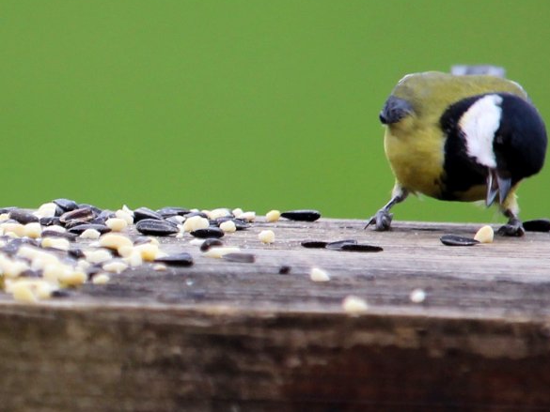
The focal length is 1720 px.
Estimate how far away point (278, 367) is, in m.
0.32
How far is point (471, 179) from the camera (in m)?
0.52
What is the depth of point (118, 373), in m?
0.32
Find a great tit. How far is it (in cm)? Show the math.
Location: (461, 141)
Opposite edges: (385, 135), (545, 148)
Size in pixels = sqrt((545 - 385)^2 + (148 - 135)^2) = 161 px
Actual size ≈ 4.9 cm
Distance = focal length * actual size / size in pixels = 1720 * 4.9 / 161 = 52.3 cm
